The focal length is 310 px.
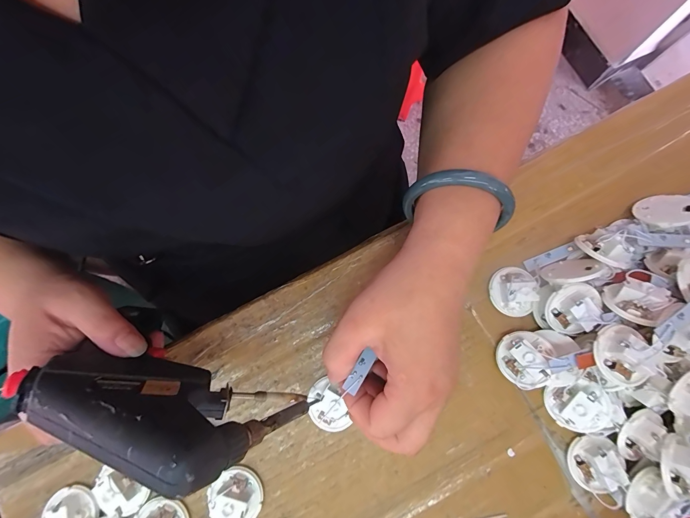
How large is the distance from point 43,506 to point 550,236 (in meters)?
0.435

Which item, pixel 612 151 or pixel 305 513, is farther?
pixel 612 151

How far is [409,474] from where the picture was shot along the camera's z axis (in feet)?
0.746

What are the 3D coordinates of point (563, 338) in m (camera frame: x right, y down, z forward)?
(0.159, 0.058, 0.227)

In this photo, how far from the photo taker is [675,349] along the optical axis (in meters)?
0.195

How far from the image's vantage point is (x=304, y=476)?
0.228m

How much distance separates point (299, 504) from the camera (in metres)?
0.225

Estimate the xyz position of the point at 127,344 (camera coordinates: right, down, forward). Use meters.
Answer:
(-0.128, 0.050, 0.183)

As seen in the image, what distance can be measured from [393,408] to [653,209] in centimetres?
25.6

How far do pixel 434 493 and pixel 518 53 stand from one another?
0.303 metres

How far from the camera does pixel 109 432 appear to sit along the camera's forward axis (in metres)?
0.135

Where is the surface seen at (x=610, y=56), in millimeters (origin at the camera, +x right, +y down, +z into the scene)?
(920, -702, 1083)

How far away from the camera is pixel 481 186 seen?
19.1 cm

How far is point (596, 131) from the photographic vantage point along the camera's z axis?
264 millimetres

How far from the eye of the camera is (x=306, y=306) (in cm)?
25.2

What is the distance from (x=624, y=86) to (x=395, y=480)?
154.9cm

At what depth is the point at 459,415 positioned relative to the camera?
0.768ft

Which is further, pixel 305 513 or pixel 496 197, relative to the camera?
pixel 305 513

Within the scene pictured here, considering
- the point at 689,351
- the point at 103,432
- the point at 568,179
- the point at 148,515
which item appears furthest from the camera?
the point at 568,179

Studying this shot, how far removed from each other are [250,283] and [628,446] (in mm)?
669

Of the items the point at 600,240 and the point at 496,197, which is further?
the point at 600,240

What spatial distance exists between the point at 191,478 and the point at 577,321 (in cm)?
24.4

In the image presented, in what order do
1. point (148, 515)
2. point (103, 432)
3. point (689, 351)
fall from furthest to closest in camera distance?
point (148, 515) → point (689, 351) → point (103, 432)
